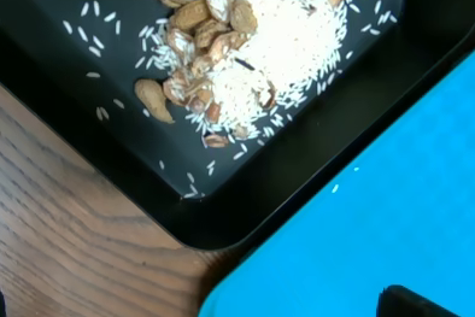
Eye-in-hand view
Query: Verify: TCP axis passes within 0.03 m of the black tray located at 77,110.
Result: No
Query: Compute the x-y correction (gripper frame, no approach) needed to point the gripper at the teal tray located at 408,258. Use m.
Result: Right 0.151 m; down 0.107 m
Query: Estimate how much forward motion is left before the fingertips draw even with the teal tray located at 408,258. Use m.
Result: 0.142 m
